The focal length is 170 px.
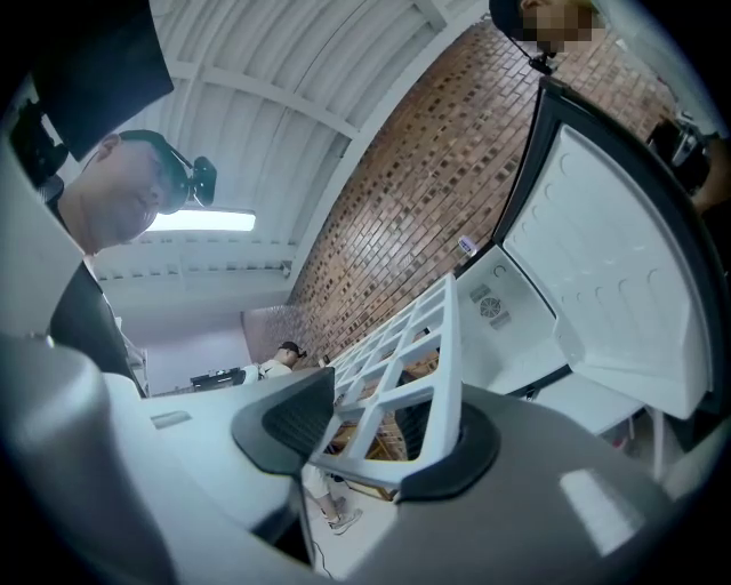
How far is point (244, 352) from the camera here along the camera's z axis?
5336 mm

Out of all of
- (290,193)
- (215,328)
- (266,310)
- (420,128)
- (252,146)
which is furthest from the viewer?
(215,328)

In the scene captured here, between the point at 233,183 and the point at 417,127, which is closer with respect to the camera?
the point at 417,127

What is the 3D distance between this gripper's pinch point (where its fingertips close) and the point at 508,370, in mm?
787

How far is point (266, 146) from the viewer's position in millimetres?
1157

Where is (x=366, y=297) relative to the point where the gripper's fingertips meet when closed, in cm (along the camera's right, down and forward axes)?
(1.0, 4.0, 121.0)

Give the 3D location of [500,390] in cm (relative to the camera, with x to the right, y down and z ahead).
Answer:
(49.2, 38.2, 47.9)

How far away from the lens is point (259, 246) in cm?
195.0

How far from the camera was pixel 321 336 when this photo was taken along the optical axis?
1795 mm

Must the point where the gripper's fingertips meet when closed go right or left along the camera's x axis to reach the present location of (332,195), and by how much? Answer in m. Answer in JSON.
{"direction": "left", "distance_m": 0.306}

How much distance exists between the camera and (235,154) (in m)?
1.055

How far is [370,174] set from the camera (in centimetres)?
121.4

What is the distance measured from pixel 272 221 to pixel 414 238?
5.404 ft

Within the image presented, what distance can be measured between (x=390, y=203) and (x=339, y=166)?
79.0 cm

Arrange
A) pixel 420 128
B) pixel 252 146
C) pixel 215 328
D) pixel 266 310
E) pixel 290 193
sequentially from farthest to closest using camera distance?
pixel 215 328 → pixel 266 310 → pixel 290 193 → pixel 252 146 → pixel 420 128

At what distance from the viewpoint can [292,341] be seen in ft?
7.700

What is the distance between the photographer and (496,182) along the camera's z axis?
0.669 m

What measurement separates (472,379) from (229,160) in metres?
2.194

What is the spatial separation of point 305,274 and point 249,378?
123.1 centimetres

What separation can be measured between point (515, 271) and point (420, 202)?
0.660 meters

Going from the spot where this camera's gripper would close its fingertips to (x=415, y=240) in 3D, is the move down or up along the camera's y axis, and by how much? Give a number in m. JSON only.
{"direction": "up", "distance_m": 0.327}

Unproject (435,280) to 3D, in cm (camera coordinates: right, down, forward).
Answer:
(39.7, -2.8, 94.1)

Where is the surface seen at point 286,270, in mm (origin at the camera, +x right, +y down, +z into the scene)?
(-1082, -208, 2230)

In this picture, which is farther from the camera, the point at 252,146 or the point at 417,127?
the point at 252,146

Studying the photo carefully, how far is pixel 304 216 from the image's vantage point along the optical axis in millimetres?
1975

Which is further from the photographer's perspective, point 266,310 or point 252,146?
point 266,310

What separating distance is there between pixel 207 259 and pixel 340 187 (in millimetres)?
1786
